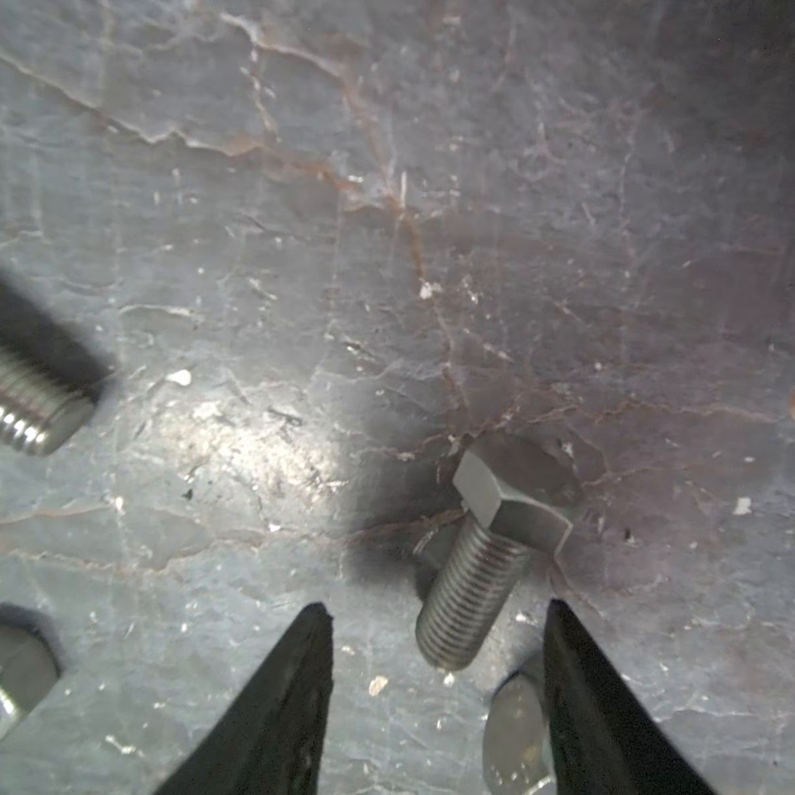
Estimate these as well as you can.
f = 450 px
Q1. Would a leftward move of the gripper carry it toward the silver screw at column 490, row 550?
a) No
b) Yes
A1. a

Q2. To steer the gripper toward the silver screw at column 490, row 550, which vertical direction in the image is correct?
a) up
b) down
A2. a

